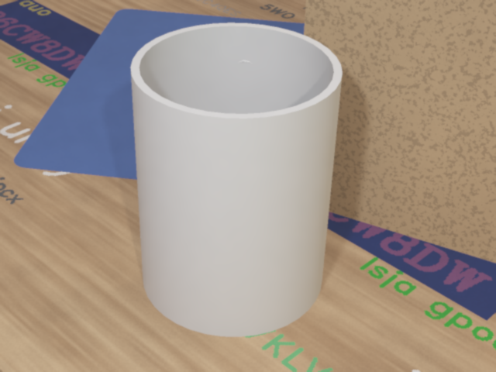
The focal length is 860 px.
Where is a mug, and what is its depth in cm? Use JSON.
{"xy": [234, 173], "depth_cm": 29.0}
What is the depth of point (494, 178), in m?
0.355
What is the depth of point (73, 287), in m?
0.355
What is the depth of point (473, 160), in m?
0.355
